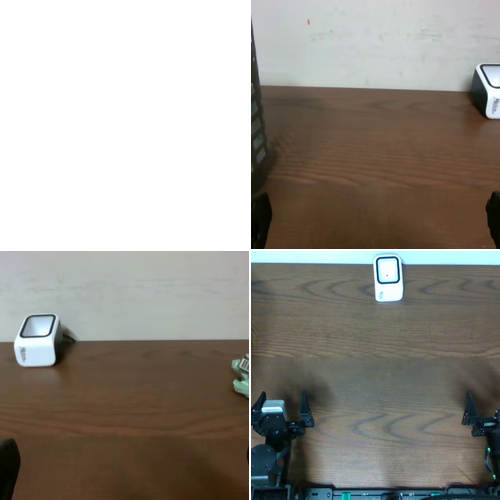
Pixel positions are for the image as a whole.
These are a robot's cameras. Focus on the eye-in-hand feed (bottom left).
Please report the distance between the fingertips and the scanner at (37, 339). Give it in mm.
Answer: approx. 445 mm
